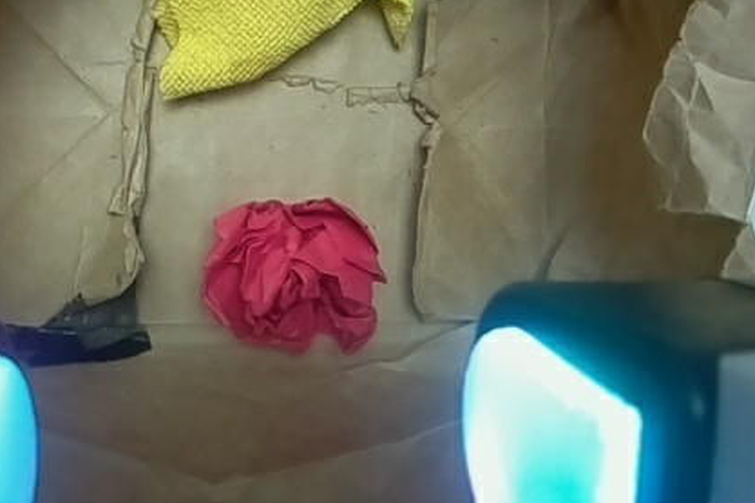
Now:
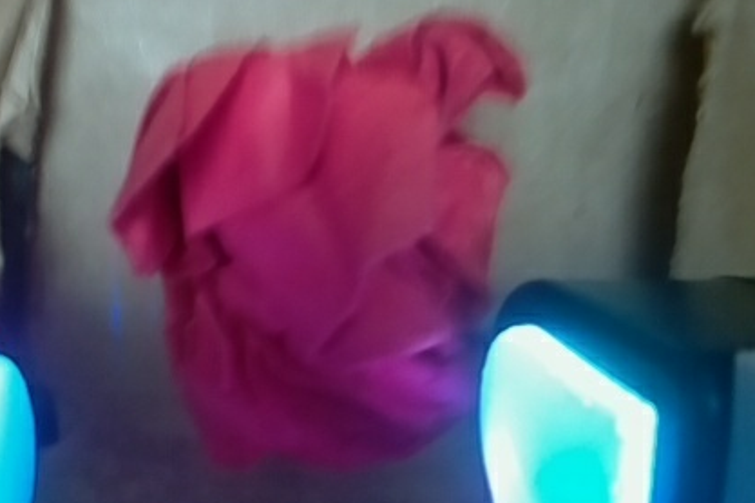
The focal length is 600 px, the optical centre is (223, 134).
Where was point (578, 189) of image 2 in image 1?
[382, 214]
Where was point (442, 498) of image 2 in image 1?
[333, 360]
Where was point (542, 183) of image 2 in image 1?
[366, 212]
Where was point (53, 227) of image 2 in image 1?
[148, 246]
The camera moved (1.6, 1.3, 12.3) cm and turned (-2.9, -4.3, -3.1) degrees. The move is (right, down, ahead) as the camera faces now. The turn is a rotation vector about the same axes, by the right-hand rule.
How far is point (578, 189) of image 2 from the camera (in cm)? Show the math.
In image 1: (382, 214)
Lens distortion: too large to triangulate
Depth by eye ≈ 9.7 cm
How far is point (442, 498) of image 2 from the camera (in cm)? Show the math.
In image 1: (333, 360)
Lens distortion: too large to triangulate
Depth by eye ≈ 9.8 cm
